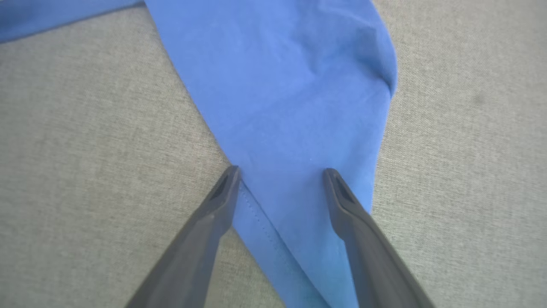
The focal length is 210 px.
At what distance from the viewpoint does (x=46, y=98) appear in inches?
4.48

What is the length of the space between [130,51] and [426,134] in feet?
0.61

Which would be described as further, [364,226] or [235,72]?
[235,72]

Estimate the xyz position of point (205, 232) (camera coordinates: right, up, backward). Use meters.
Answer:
(-0.023, -0.027, -0.071)

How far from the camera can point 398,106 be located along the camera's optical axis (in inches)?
5.18

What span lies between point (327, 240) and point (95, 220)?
120 mm

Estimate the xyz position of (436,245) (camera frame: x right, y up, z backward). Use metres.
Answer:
(0.094, -0.054, -0.120)

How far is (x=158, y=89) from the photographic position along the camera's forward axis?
0.12 metres

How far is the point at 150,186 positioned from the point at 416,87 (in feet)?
0.56

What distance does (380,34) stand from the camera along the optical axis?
119mm

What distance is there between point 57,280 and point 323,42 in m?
0.19

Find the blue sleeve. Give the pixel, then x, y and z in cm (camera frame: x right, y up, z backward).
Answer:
(291, 85), at (1.0, 3.9, -12.0)

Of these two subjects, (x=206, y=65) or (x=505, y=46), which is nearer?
(x=206, y=65)

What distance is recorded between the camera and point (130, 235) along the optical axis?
0.349ft

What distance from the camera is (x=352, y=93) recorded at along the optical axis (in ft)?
0.40

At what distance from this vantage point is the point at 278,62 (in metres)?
0.12

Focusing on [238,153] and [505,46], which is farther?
[505,46]

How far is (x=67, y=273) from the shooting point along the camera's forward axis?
0.335 feet
